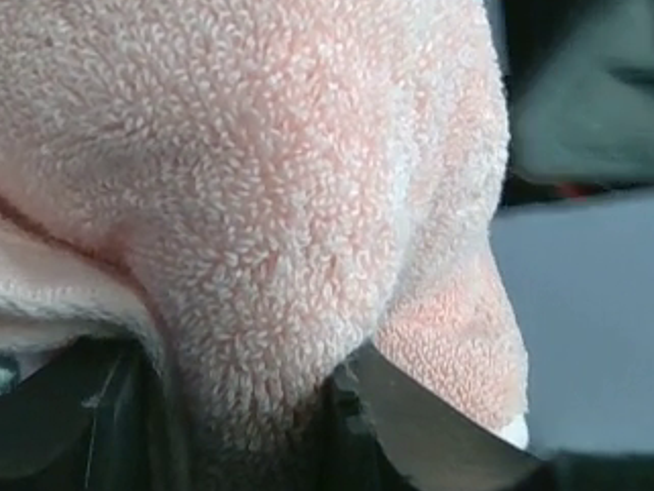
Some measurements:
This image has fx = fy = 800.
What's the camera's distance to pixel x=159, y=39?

~0.099 m

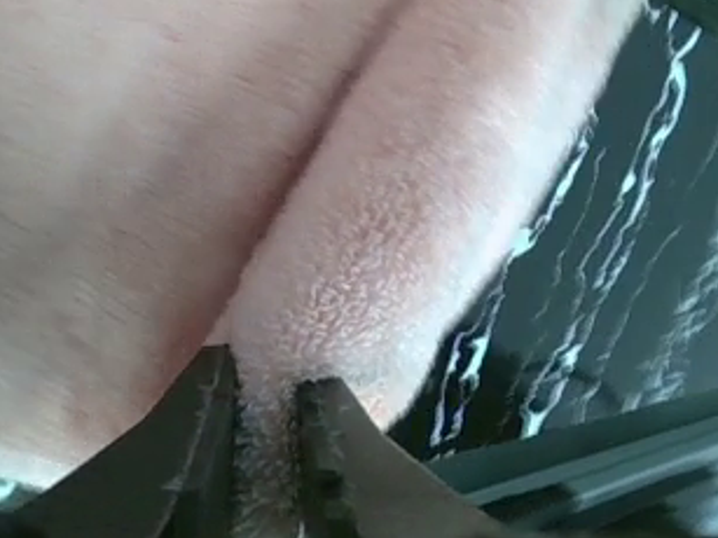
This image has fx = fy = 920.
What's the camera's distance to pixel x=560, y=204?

~0.289 m

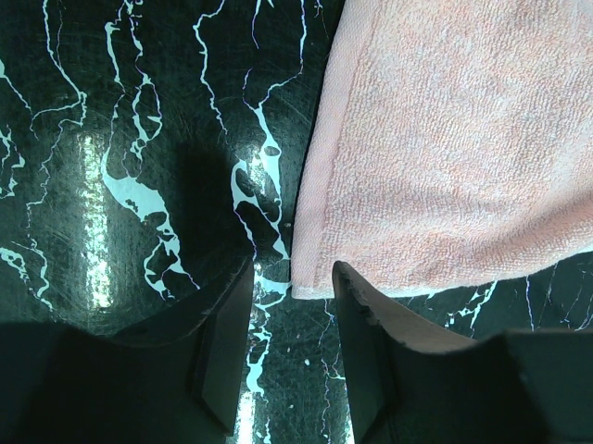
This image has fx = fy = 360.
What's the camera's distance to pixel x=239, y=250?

~0.178 m

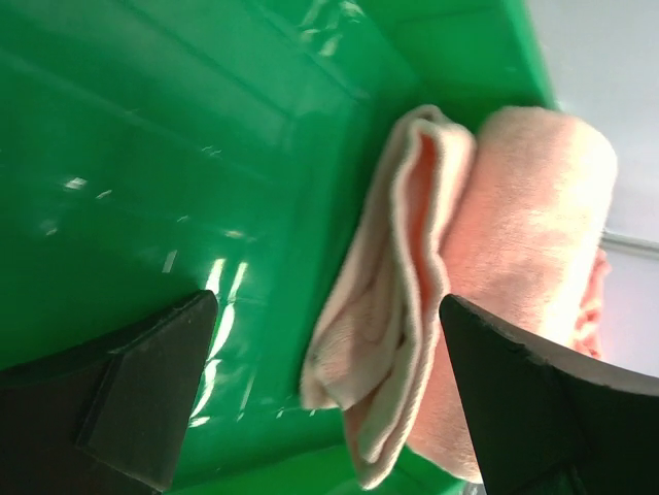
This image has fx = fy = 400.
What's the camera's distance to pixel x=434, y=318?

~0.179 m

